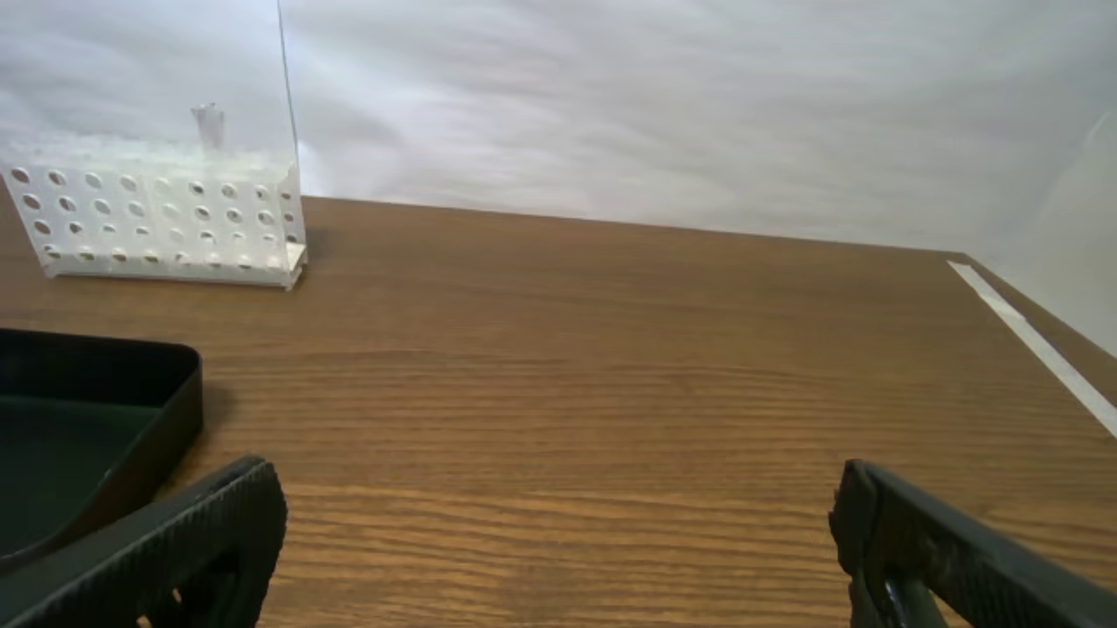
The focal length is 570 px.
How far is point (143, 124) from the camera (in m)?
0.555
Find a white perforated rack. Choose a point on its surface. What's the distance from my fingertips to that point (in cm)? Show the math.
Where the fingertips would meet: pixel (561, 488), depth ≈ 9.8 cm
White perforated rack: pixel (149, 211), depth ≈ 41.1 cm
Forward = object depth − fingertip depth = 41.1 − 9.8 = 31.3 cm
Right of the fingertips ≈ -29.9 cm
Down from the fingertips ≈ -10.7 cm
Distance = √(forward² + right² + down²) = √(31.3² + (-29.9)² + (-10.7)²) = 44.6 cm
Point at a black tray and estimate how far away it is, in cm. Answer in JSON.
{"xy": [98, 393], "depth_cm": 32.0}
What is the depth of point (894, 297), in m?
0.563
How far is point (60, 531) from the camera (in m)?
0.210
